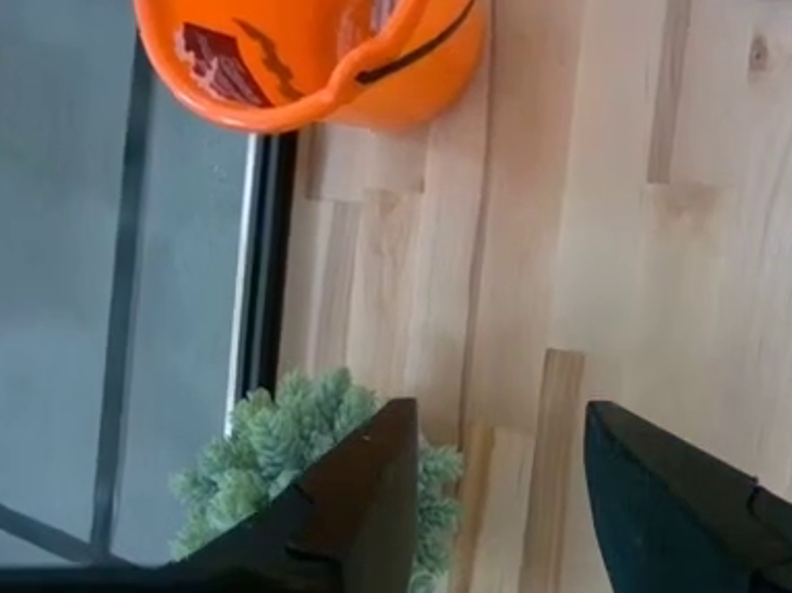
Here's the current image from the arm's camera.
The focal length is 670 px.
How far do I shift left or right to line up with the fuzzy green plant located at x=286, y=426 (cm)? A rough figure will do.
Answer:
left 8 centimetres
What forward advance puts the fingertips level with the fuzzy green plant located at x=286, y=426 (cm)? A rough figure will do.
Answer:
about 18 centimetres
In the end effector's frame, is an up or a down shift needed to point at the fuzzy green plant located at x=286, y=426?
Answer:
down
